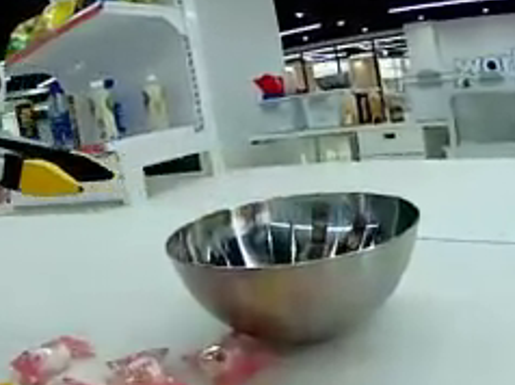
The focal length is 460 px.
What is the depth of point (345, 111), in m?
2.573
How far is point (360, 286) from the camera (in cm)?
27.8
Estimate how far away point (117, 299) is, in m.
0.516
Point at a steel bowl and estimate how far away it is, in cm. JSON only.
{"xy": [293, 271], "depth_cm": 26.5}
